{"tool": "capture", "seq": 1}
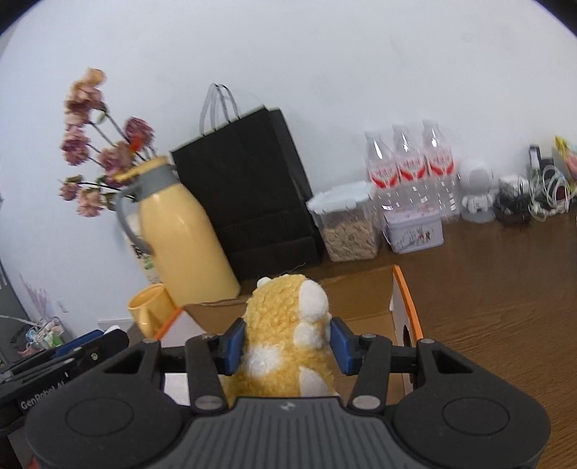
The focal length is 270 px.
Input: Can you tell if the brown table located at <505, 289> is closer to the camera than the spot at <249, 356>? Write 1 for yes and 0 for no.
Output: 0
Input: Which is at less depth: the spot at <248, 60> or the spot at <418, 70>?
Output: spot at <418, 70>
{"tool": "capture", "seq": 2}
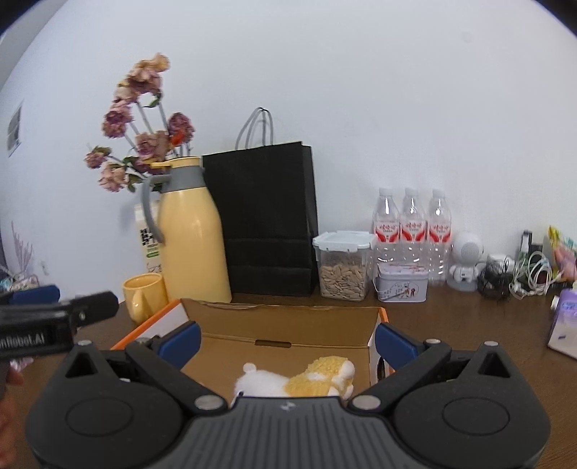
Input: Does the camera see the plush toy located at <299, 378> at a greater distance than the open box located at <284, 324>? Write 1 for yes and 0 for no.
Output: 0
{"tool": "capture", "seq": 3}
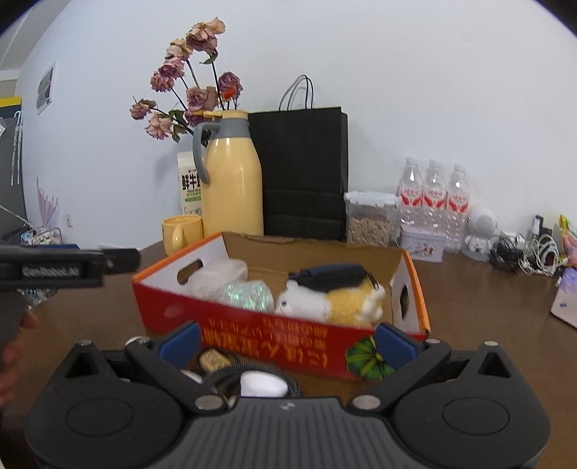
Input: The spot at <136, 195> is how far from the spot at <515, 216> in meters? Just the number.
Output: 1.338
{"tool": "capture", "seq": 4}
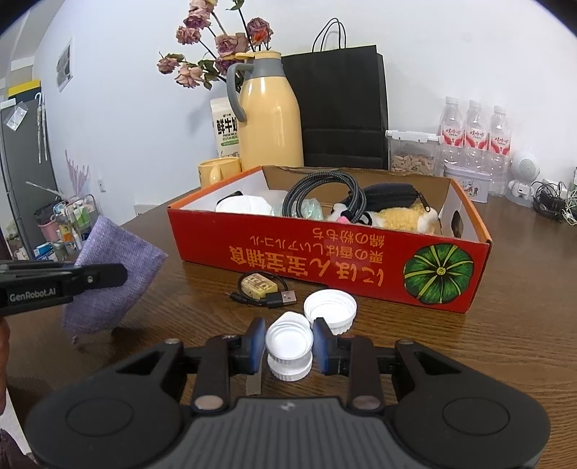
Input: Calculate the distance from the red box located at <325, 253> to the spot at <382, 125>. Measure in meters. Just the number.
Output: 0.433
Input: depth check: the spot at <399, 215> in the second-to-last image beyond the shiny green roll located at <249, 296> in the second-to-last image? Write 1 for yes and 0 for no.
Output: 1
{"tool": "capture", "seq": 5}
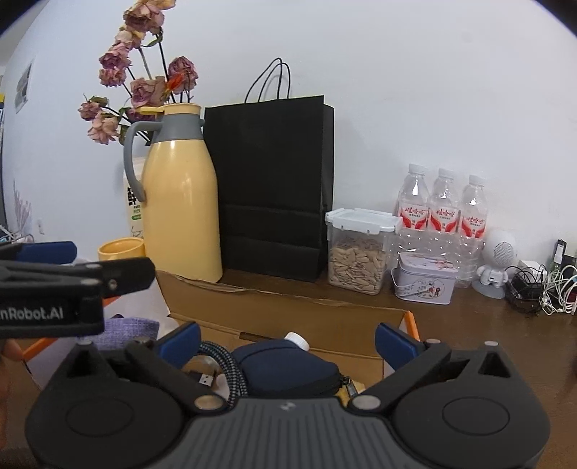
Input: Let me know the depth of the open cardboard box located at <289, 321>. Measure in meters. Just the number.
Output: 0.304
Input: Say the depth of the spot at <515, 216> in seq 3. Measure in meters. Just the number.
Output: 0.534
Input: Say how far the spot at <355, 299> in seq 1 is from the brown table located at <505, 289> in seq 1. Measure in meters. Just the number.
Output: 0.220
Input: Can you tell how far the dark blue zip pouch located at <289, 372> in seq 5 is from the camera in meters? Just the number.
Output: 0.173
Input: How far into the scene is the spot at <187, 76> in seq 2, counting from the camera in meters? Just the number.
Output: 0.618
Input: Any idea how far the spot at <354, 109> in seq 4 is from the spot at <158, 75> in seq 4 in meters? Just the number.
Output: 0.850
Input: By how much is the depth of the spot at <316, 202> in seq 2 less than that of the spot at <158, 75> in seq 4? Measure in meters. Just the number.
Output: 0.204
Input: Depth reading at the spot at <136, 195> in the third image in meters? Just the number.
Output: 0.967
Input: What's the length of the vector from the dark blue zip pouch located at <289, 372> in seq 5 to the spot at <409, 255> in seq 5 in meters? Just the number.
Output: 0.362
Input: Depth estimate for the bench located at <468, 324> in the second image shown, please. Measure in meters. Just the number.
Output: 0.397
